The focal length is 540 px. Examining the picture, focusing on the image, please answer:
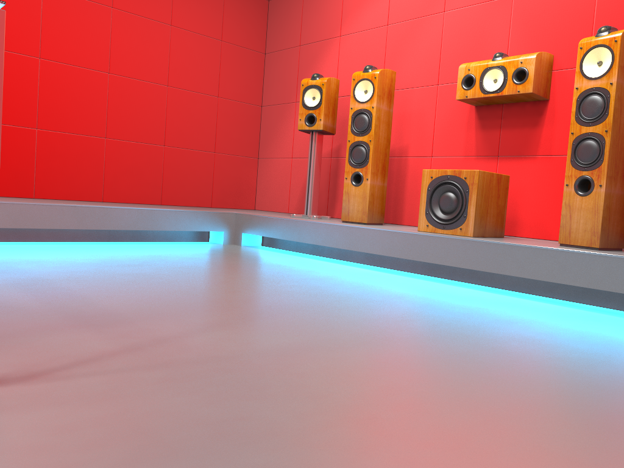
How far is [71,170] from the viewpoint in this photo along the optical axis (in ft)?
13.4

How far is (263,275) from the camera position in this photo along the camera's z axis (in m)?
2.65

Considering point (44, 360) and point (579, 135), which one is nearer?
point (44, 360)

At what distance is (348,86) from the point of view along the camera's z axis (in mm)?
4391

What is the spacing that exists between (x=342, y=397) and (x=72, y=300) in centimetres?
110

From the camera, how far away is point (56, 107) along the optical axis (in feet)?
13.0

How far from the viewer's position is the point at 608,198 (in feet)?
8.20

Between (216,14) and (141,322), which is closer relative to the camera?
(141,322)

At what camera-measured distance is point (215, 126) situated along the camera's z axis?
4.89m

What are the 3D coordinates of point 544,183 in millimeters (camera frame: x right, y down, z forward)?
(1387, -304, 3224)

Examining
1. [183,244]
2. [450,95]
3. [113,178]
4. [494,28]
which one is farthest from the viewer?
[113,178]

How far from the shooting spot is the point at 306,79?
3944mm

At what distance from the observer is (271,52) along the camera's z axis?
16.8 feet

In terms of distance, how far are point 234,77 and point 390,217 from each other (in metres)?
2.07

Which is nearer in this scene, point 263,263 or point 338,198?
point 263,263

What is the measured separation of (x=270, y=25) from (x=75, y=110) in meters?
2.05

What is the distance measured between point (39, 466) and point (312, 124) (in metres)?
3.38

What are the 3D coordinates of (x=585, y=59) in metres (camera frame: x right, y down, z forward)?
(1.30, -0.83, 2.57)

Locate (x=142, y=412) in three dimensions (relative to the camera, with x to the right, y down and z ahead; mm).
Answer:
(-291, 307, 930)

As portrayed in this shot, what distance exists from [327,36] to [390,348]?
12.1ft

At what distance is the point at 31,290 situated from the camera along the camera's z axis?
189cm

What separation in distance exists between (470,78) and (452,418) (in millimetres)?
2802

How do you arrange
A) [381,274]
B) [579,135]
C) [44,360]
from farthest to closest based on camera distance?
1. [381,274]
2. [579,135]
3. [44,360]
